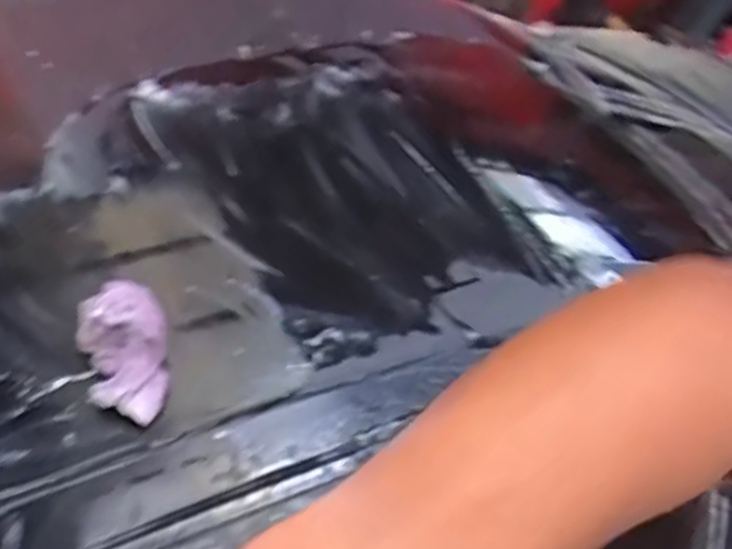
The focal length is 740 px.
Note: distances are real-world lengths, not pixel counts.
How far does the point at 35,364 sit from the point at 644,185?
0.918 m

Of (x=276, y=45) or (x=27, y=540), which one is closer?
(x=27, y=540)

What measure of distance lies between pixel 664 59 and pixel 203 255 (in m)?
1.384

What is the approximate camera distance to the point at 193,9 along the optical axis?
110.7 centimetres

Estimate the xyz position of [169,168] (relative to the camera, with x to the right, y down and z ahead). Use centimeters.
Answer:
(-23.2, -12.5, 87.3)

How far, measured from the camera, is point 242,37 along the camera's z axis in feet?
3.679

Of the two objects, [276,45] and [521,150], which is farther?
[521,150]

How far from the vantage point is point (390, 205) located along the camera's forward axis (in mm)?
880

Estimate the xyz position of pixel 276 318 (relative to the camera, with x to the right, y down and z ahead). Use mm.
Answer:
(-88, 44, 731)

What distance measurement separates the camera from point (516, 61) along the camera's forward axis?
124.5cm

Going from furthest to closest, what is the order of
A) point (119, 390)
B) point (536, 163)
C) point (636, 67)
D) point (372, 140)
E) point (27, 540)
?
point (636, 67) > point (536, 163) > point (372, 140) > point (119, 390) > point (27, 540)

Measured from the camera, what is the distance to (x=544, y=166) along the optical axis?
4.413 feet

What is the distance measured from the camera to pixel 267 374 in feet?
2.300

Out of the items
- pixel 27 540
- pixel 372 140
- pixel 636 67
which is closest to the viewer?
pixel 27 540

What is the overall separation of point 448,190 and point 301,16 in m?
0.467

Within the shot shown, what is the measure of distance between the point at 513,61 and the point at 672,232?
1.280 feet

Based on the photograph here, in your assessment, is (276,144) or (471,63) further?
(471,63)

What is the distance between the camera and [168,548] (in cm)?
59.4

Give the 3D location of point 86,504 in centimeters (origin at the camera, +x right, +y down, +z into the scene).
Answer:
(-22.5, 18.5, 59.3)

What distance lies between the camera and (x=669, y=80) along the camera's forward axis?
163.7 centimetres

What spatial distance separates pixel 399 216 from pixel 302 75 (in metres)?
0.327

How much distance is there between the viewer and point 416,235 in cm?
86.7

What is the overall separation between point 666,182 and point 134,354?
0.826m
